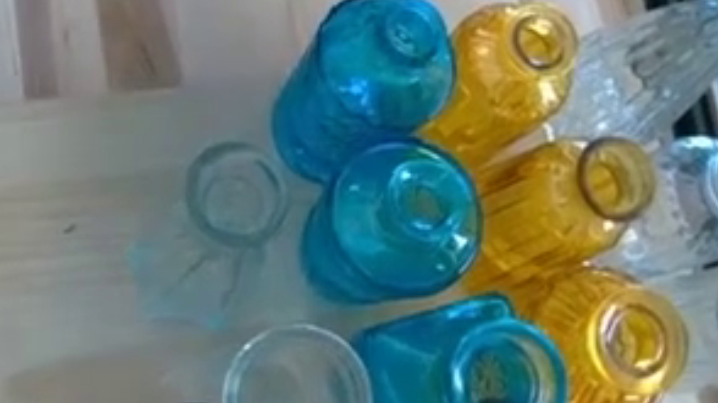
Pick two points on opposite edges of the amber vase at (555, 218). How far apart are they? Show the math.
True size ≈ 5.3 cm
Edge pixels: (529, 152), (574, 266)
Size in the image = √((574 − 529)² + (266 − 152)²) = 123 px
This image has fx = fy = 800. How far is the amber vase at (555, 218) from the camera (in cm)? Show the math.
Distance = focal length × true size / size in the image = 800 × 5.3 / 123 = 34.5 cm
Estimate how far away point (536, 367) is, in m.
0.28
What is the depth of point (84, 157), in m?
0.38
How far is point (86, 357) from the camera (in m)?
0.37
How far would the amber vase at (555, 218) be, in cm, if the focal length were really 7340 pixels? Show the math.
Distance = focal length × true size / size in the image = 7340 × 5.3 / 123 = 316.3 cm
